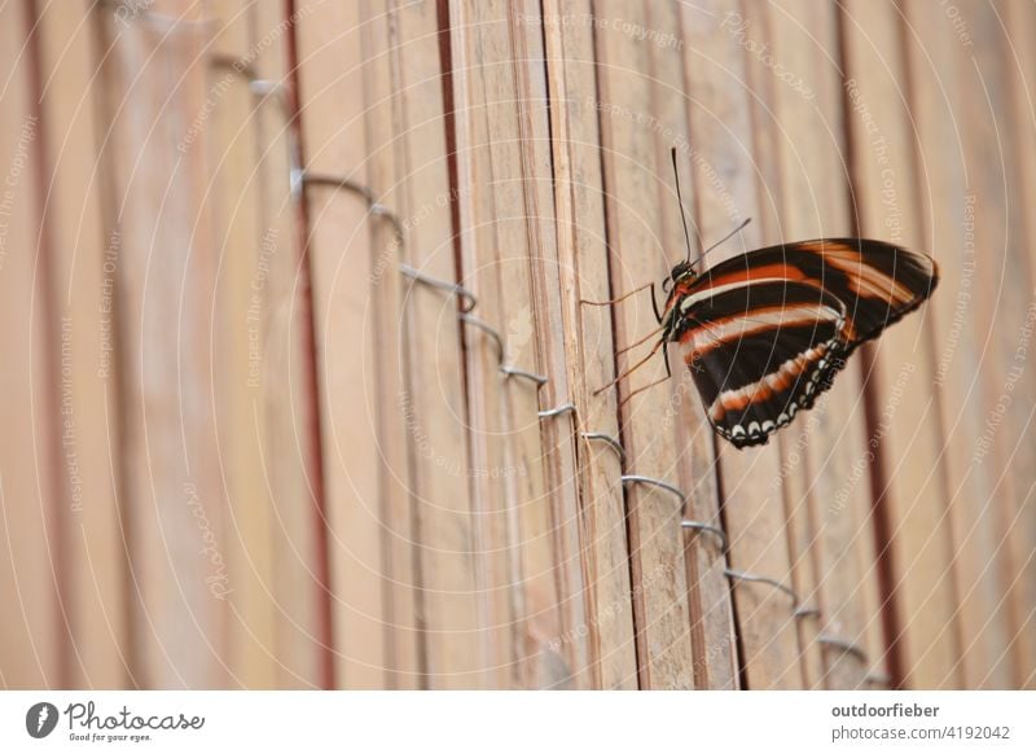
How wide does the hand have to open to take the butterfly, in centimetres? -> 4.4 centimeters
Give me the depth of the butterfly. Report lengths in centimetres. -> 31.7 centimeters
